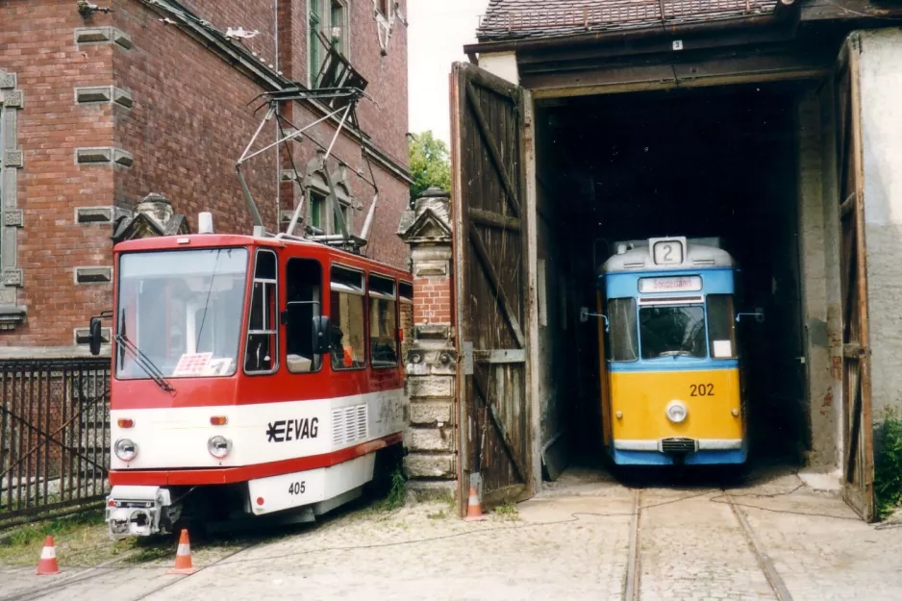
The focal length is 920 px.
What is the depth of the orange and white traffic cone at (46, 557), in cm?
767.2
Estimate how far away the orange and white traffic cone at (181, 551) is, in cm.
761.3
